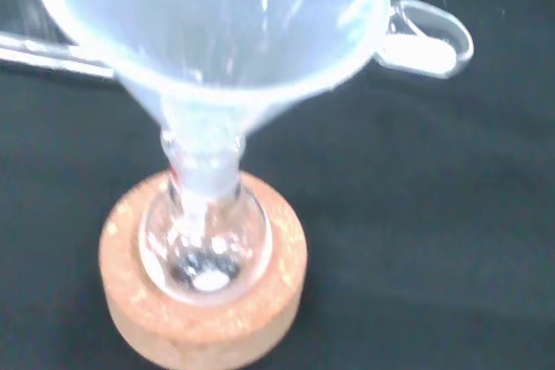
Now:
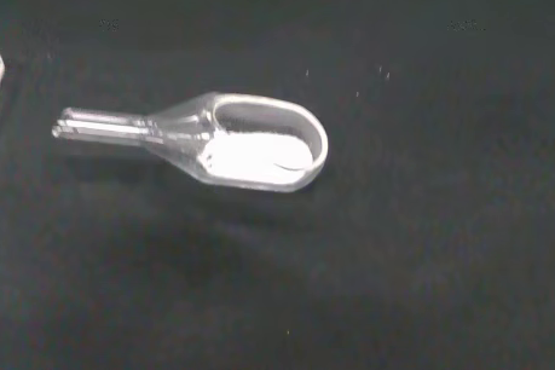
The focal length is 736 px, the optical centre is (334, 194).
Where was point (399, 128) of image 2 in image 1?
[519, 45]
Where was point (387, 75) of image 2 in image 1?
[507, 11]
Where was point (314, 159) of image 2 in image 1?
[460, 52]
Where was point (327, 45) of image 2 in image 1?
out of view
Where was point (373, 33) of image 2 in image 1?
out of view
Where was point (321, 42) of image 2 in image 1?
out of view
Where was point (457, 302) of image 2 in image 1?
out of view
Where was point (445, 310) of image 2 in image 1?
out of view
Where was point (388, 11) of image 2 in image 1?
out of view
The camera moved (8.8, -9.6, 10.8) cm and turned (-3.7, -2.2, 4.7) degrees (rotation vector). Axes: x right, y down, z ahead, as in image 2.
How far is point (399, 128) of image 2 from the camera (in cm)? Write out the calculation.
Match in image 1: (519, 45)
Lens distortion: small
Without the rotation = (519, 45) rotated by (3.7, 2.2, -4.7) degrees = (537, -23)
Shift in y = -23 − 128 = -151 px
Pixels from centre = -23 − 194 = -217 px
Depth = (focal length × move down − pixels from centre × move ahead) ÷ shift = (736 × (-9.6) − (-217) × 10.8) ÷ (-151) = (-7065.6 − (-2343.6)) ÷ (-151) = -4722 ÷ (-151) = 31.3 cm
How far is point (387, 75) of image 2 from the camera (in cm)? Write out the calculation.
Match in image 1: (507, 11)
Lens distortion: small
Without the rotation = (507, 11) rotated by (3.7, 2.2, -4.7) degrees = (523, -58)
Shift in x = 523 − 387 = 136 px
Pixels from centre = 523 − 334 = 189 px
Depth = (focal length × move right − pixels from centre × move ahead) ÷ shift = (736 × 8.8 − 189 × 10.8) ÷ 136 = (6476.8 − 2041.2) ÷ 136 = 4435.6 ÷ 136 = 32.6 cm
